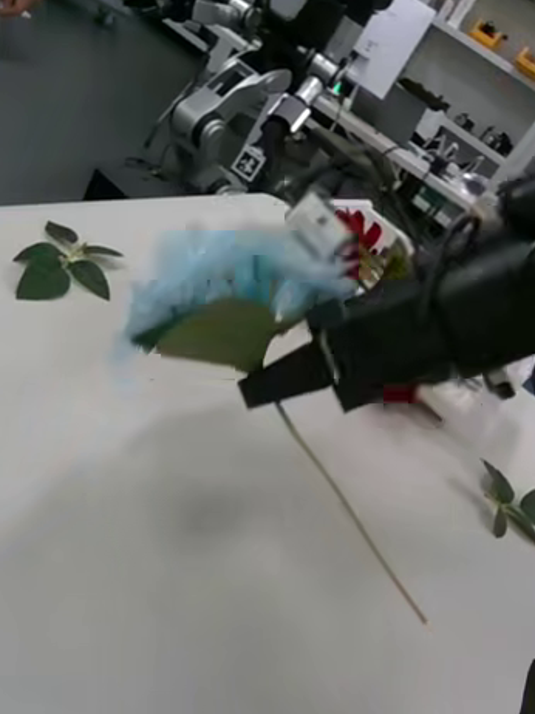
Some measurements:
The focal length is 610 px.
Prompt: In this picture, how far from the camera is the flower @ (220, 278) (m)? Roughly is fine.
Response: 0.4 metres

Prompt: Estimate the distance between the camera and pixel (8, 156). Measure in m. Roughly is fine.
Response: 2.5 metres

Prompt: In terms of distance to the camera, which is greater: pixel (308, 345) or pixel (356, 119)?
Response: Pixel (356, 119)

Prompt: What's the distance from my viewpoint to pixel (119, 142) (m)? Roughly is fine.
Response: 3.3 metres

Prompt: Camera-to-pixel (416, 422) range (m)? Roughly is fine.
Response: 0.8 metres

Prompt: Which is nearer in depth, pixel (333, 272) or pixel (129, 82)?
Response: Pixel (333, 272)

